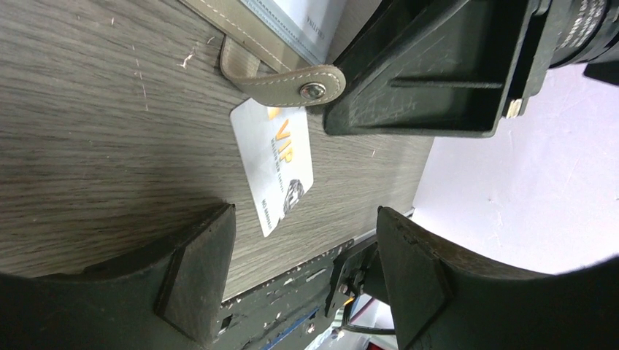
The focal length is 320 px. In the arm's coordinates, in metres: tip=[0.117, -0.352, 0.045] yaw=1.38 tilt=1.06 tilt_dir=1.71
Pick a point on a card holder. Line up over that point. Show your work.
Card holder: at (304, 84)
Going straight down, the gripper lands at: (251, 194)
Error right in the image ~ -0.001 m
Error up in the image ~ 0.063 m
Image right, in the arm's axes = (cos(yaw), sin(yaw)) = (cos(1.38), sin(1.38)) = (0.190, 0.982)
Image up, in the arm's axes = (-sin(yaw), cos(yaw)) = (-0.982, 0.190)
Move = error right * image right + error up * image up = -0.001 * (0.190, 0.982) + 0.063 * (-0.982, 0.190) = (-0.062, 0.011) m
New position = tip + move = (0.117, -0.352) + (-0.062, 0.011) = (0.055, -0.341) m
Distance to move = sqrt((-0.062)**2 + 0.011**2) = 0.063 m
Lined up already (within 0.02 m)? 0.063 >= 0.02, so no
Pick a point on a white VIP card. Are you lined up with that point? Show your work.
White VIP card: at (271, 130)
Going straight down, the gripper lands at: (251, 194)
Error right in the image ~ 0.020 m
Error up in the image ~ 0.028 m
Image right, in the arm's axes = (cos(yaw), sin(yaw)) = (cos(1.38), sin(1.38)) = (0.190, 0.982)
Image up, in the arm's axes = (-sin(yaw), cos(yaw)) = (-0.982, 0.190)
Move = error right * image right + error up * image up = 0.020 * (0.190, 0.982) + 0.028 * (-0.982, 0.190) = (-0.024, 0.025) m
New position = tip + move = (0.117, -0.352) + (-0.024, 0.025) = (0.093, -0.327) m
Distance to move = sqrt((-0.024)**2 + 0.025**2) = 0.035 m
Lined up (within 0.02 m)? 0.035 >= 0.02, so no
